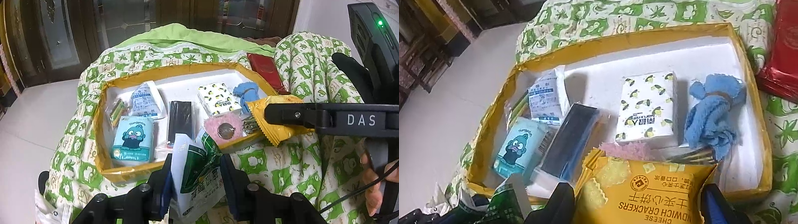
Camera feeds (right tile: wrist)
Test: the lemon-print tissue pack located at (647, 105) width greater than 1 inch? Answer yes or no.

yes

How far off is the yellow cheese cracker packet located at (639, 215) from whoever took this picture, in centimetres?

Looks like 9.9 centimetres.

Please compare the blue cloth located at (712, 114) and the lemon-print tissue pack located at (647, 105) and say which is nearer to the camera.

The blue cloth is nearer.

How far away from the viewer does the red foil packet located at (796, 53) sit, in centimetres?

20.0 centimetres or so.

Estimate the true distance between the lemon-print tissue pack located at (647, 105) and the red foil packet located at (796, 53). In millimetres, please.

My estimate is 159 millimetres.

